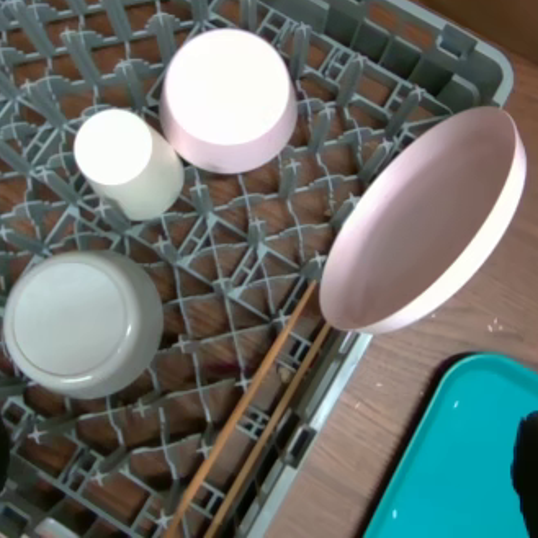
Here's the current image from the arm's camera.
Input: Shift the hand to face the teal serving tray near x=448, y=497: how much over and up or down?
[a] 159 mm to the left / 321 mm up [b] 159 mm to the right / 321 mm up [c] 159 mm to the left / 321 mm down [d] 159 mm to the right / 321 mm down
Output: d
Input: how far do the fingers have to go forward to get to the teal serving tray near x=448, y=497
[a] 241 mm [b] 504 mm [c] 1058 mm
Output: a
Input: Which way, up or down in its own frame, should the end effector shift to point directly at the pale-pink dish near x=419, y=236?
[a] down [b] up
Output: a
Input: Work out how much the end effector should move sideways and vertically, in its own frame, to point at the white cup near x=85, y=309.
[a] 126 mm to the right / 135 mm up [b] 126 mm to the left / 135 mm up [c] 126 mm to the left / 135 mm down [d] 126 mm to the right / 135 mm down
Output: c
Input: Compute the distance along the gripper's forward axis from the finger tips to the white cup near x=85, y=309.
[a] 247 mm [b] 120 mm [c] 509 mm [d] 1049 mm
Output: a
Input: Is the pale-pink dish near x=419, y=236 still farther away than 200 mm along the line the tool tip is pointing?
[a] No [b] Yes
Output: b
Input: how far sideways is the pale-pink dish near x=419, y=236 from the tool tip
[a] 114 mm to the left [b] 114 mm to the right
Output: b
